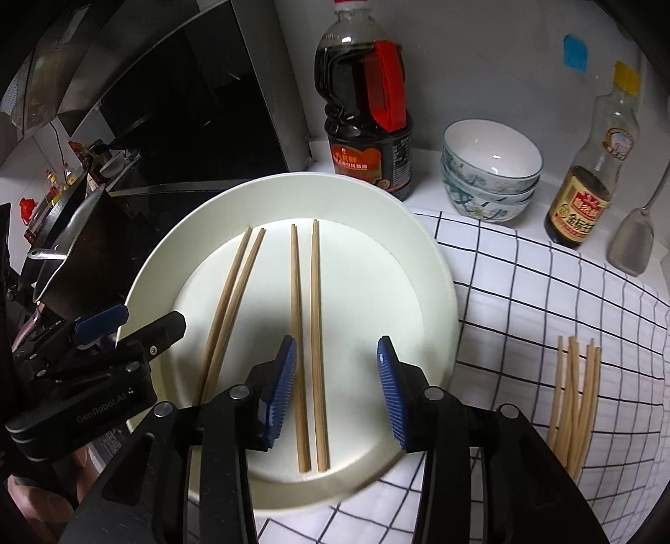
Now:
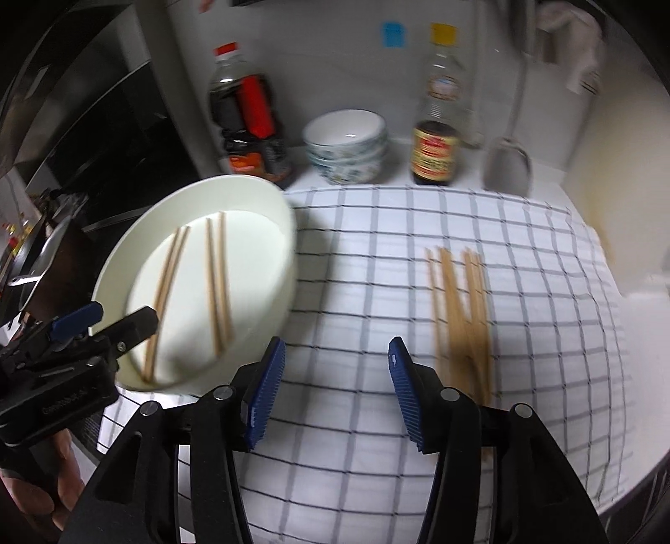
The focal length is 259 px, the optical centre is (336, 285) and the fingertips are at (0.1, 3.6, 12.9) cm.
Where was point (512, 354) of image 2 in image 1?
[595, 464]
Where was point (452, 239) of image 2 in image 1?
[579, 324]
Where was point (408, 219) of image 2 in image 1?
[545, 288]
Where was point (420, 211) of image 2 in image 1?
[556, 281]
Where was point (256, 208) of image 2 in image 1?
[370, 228]
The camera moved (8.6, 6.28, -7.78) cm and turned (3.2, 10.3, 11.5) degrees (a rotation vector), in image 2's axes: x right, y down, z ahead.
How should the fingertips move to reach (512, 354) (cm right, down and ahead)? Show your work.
In image 1: (595, 464)
Lens distortion: too large to triangulate
Depth by eye ~ 22.0 cm
Right of the camera ~ 18.7 cm
Down from the camera ~ 7.2 cm
Offset = (right, down, depth) - fingertips = (18.7, 7.2, 22.0) - (0.1, 3.6, 12.9) = (18.6, 3.6, 9.1) cm
If I closed now, would that point be between the fingertips? no
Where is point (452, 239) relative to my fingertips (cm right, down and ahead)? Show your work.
In image 1: (579, 324)
Lens distortion: too large to triangulate
Depth by eye ~ 30.7 cm
Right of the camera ~ 15.0 cm
Down from the camera ~ -6.0 cm
Offset = (right, down, depth) - fingertips = (15.0, -6.0, 30.7) - (0.1, 3.6, 12.9) = (14.9, -9.6, 17.8) cm
If I closed now, would that point be between the fingertips? no
